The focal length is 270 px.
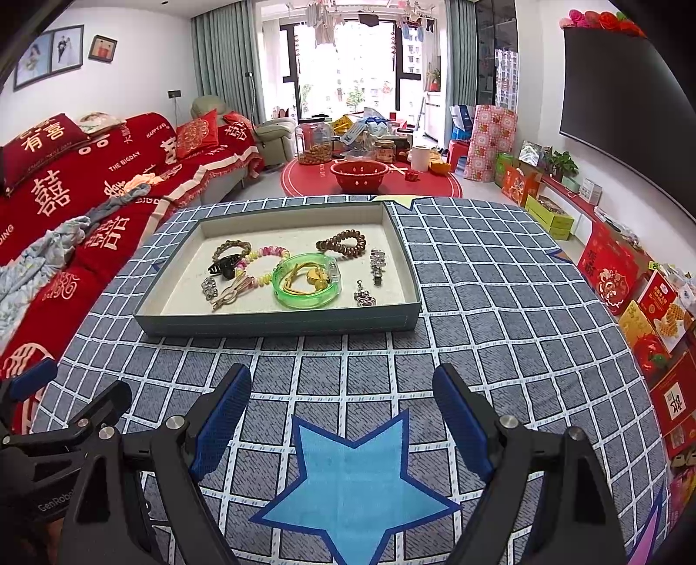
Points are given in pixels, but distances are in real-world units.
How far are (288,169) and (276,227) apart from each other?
0.808 metres

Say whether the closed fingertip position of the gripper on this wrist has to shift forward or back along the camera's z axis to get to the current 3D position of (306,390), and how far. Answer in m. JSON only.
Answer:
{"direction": "forward", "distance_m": 0.072}

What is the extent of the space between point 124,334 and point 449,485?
14.48 inches

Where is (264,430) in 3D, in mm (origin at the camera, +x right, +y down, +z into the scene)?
(-57, 100, 177)

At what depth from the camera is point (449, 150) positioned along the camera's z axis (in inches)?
91.46

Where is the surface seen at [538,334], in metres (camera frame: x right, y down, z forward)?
(0.208, 0.039, 0.223)

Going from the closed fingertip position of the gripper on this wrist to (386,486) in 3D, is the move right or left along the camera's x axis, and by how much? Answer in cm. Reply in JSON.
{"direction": "right", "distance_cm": 2.9}

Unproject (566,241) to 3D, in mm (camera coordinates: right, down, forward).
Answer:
(1618, -400, 1382)

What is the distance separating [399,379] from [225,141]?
2.180 metres

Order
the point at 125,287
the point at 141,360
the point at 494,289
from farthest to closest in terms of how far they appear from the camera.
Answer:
the point at 125,287 → the point at 494,289 → the point at 141,360

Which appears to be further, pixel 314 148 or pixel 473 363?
pixel 314 148

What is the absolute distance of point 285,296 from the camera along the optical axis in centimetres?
26.2

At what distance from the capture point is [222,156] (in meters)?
1.529

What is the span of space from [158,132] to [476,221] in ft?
7.611

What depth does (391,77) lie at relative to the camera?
3.298 m

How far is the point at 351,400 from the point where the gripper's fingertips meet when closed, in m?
0.077

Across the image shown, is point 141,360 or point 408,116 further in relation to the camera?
point 408,116

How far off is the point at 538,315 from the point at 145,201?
137.4 centimetres

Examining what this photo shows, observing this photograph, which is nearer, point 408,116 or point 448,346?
point 448,346

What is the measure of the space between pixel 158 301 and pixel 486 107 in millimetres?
2739

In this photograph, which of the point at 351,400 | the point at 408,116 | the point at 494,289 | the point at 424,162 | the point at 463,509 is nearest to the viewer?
the point at 463,509

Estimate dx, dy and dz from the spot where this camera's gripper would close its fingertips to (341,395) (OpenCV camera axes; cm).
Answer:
(-0.1, 4.0, 6.8)

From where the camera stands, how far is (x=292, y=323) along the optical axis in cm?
22.8

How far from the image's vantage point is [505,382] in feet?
0.624

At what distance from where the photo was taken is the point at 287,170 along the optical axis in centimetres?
103.6

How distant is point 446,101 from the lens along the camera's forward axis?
2.423m

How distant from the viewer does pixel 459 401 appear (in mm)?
82
